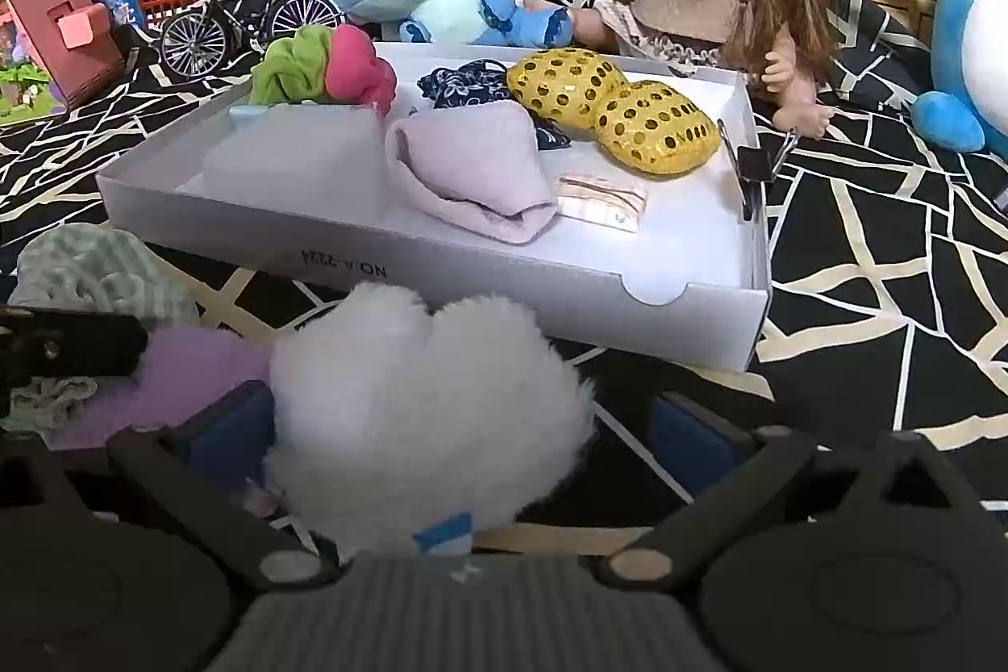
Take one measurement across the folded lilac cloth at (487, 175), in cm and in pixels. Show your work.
Real span ≈ 5.9 cm
Endpoints: (395, 187), (543, 168)
Apparent span = √((543 − 395)² + (187 − 168)²) = 149 px
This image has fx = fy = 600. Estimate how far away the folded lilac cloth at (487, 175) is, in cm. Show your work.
Depth = focal length × real span / apparent span = 600 × 5.9 / 149 = 23.8 cm
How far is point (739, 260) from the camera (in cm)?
22.3
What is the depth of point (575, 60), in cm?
30.3
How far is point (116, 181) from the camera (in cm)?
25.1
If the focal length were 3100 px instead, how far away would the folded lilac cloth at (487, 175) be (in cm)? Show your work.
Depth = focal length × real span / apparent span = 3100 × 5.9 / 149 = 122.8 cm
